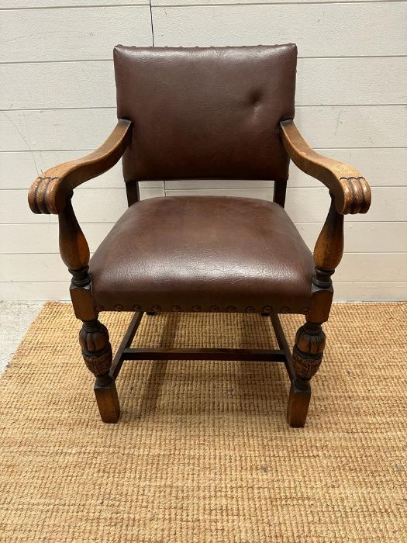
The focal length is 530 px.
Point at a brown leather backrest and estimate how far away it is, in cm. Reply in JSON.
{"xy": [205, 110], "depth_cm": 140.5}
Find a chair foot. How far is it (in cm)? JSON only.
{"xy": [304, 371], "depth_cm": 126.9}
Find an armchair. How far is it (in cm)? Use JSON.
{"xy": [202, 230], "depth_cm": 125.8}
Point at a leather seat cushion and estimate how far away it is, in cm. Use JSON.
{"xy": [202, 258], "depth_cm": 117.5}
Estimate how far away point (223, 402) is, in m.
1.47
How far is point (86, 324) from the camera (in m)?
1.24
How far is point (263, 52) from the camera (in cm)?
136.9
